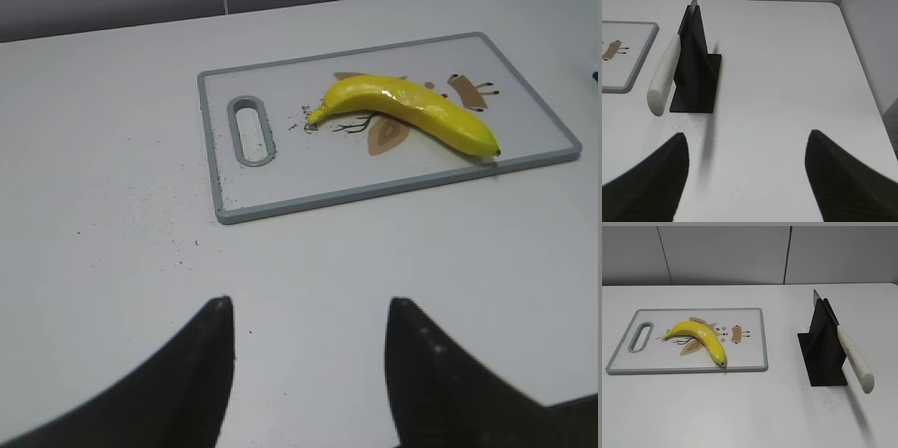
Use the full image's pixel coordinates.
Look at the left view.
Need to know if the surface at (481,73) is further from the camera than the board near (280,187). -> Yes.
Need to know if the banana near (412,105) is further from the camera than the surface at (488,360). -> Yes.
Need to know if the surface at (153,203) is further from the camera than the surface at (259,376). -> Yes.
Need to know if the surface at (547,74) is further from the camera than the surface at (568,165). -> Yes.
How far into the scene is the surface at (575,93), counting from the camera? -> 49.1cm.
